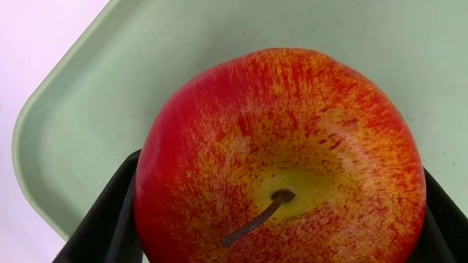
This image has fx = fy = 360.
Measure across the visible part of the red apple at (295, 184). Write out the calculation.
True size ≈ 6.3 cm
Opposite edges: (140, 239), (414, 144)
Size in pixels = √((414 - 140)² + (239 - 144)²) = 290 px
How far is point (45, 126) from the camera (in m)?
0.15
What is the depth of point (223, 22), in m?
0.14
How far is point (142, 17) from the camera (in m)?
0.14
